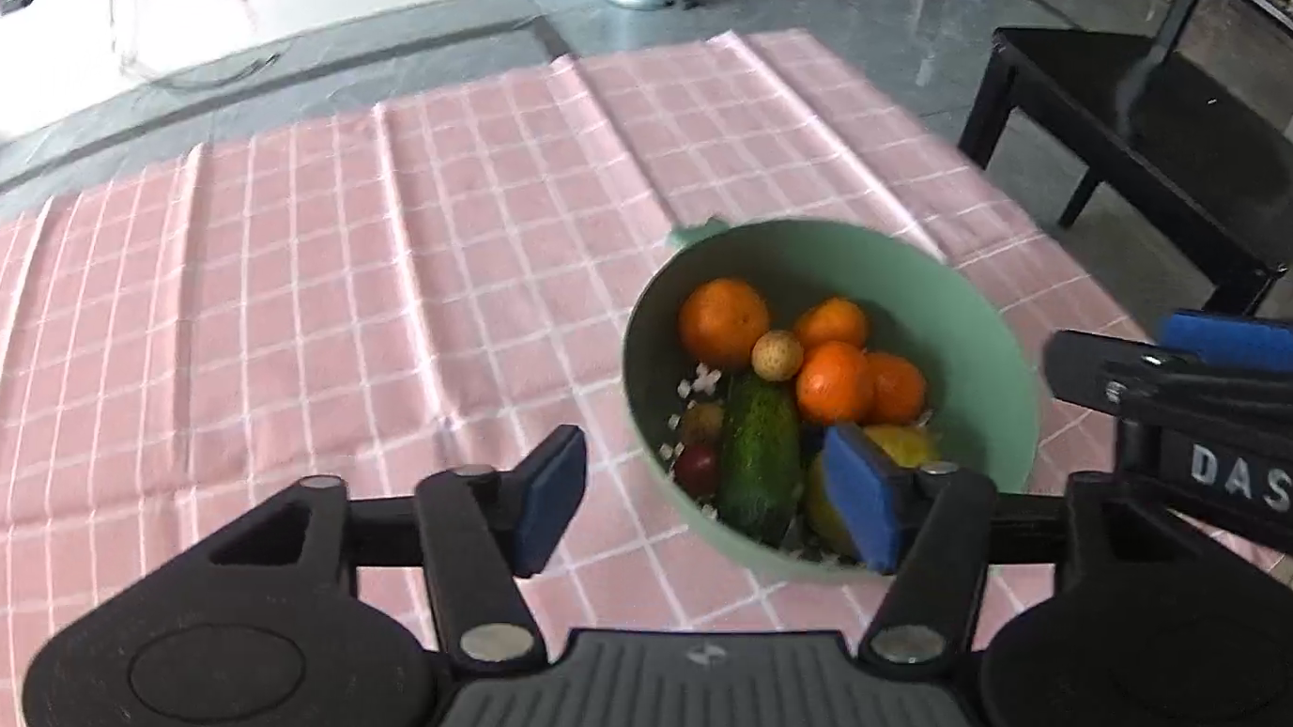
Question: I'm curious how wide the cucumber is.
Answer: 3.5 cm.

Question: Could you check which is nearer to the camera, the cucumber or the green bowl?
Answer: The cucumber.

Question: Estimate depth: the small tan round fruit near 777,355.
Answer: 33.1 cm.

